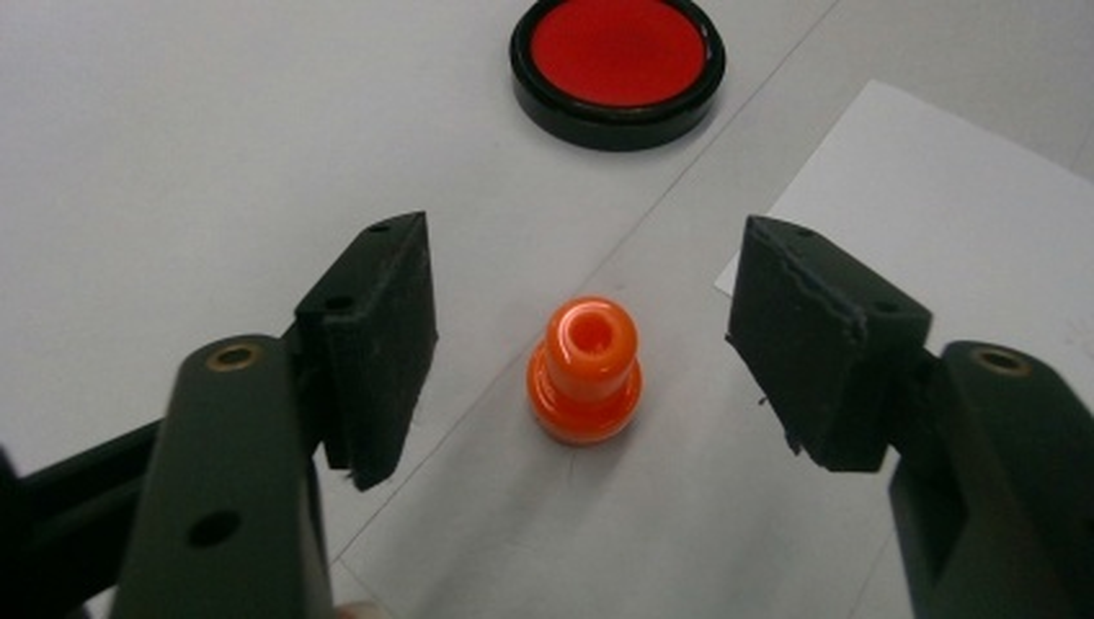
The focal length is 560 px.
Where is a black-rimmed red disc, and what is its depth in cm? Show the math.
Position in the image: (617, 60)
Edges: (514, 74), (723, 74)
Size in pixels = 723 - 514 = 209 px
Real size: about 6.5 cm
Depth = focal length * real size / size in pixels = 560 * 6.5 / 209 = 17.4 cm
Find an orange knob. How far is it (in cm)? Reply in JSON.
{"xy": [581, 364], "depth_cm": 10.7}
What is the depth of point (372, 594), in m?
0.12
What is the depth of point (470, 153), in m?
0.17
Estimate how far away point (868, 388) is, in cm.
7.6
